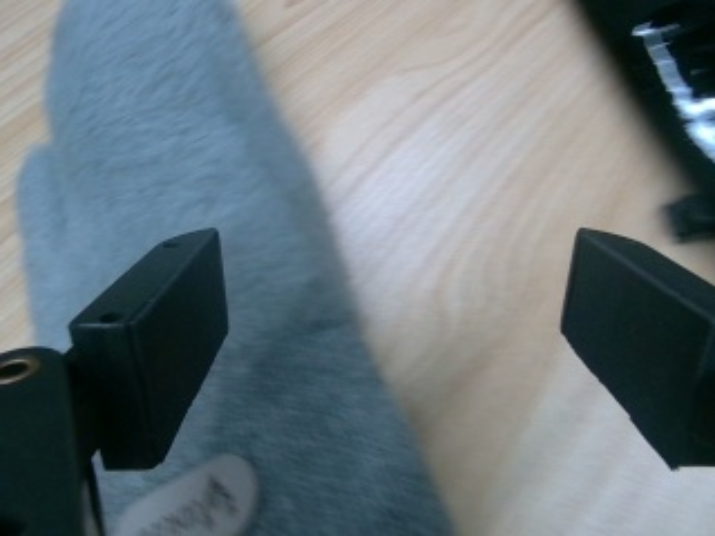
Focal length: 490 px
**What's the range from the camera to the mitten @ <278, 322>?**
about 15.2 cm

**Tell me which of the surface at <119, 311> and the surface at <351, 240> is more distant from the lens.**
the surface at <351, 240>

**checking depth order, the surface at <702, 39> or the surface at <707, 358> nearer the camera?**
the surface at <707, 358>

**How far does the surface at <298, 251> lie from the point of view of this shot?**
about 16.1 cm

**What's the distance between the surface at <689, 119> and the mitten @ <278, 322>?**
about 15.0 cm

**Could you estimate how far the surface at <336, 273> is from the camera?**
about 15.7 cm

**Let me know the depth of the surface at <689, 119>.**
about 15.7 cm

